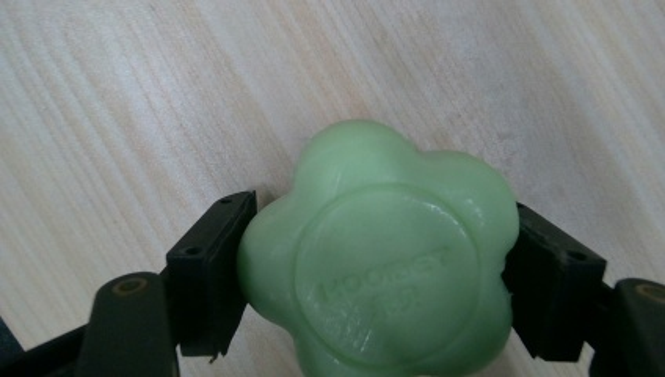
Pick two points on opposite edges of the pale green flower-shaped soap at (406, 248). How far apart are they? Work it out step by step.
Actual span ≈ 5.7 cm
Opposite edges: (240, 248), (508, 248)
Apparent span = 508 − 240 = 268 px
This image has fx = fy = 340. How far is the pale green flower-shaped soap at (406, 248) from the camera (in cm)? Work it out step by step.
Distance = focal length × actual span ÷ apparent span = 340 × 5.7 ÷ 268 = 7.2 cm
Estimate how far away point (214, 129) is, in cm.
10.3
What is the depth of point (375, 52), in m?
0.100
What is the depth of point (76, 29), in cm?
10.1
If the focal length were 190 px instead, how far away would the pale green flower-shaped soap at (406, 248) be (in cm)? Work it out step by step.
Distance = focal length × actual span ÷ apparent span = 190 × 5.7 ÷ 268 = 4.0 cm
